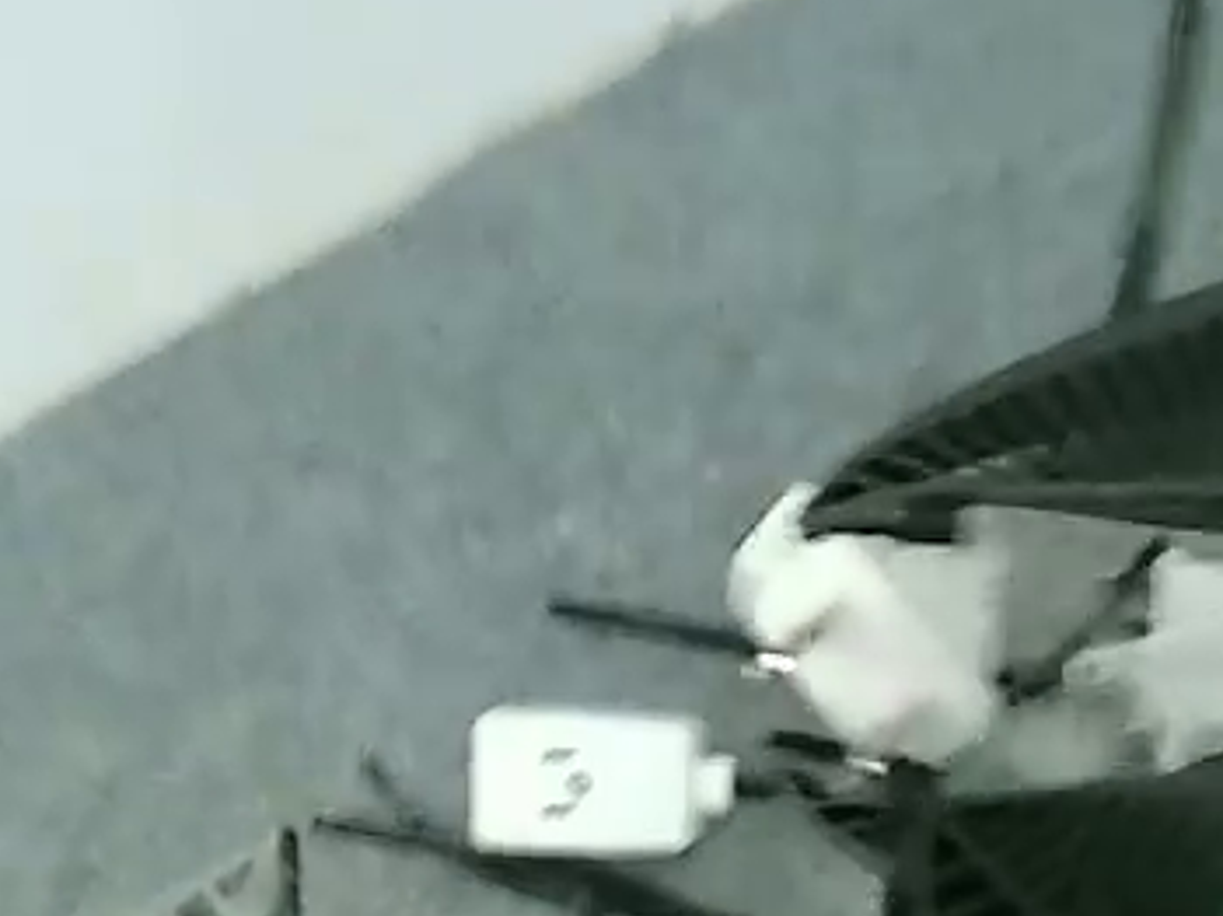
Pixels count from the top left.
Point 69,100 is 9cm above the tabletop.
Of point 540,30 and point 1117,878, point 1117,878 is higher.
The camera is 30cm above the tabletop.
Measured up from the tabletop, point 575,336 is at 0cm.
